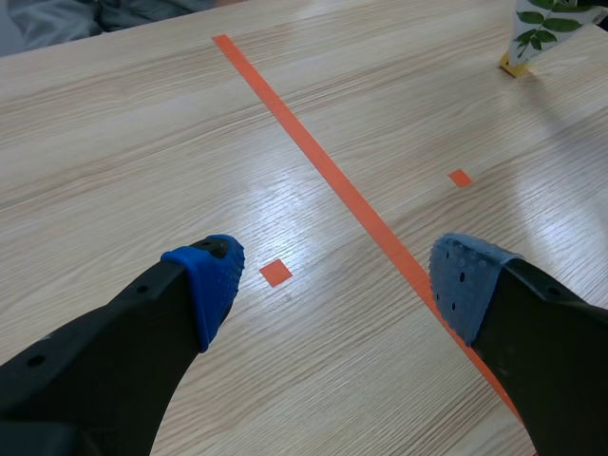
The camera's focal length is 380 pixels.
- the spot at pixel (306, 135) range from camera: 38.7 cm
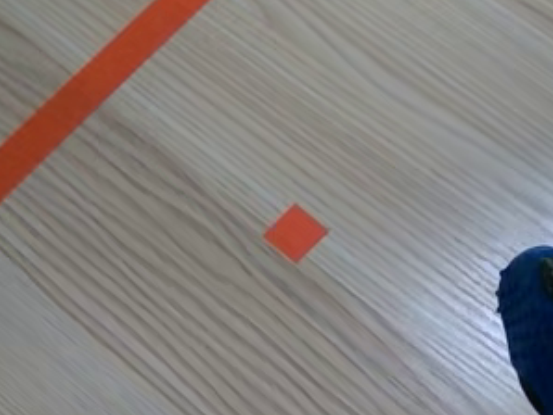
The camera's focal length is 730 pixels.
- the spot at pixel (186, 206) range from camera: 31.2 cm
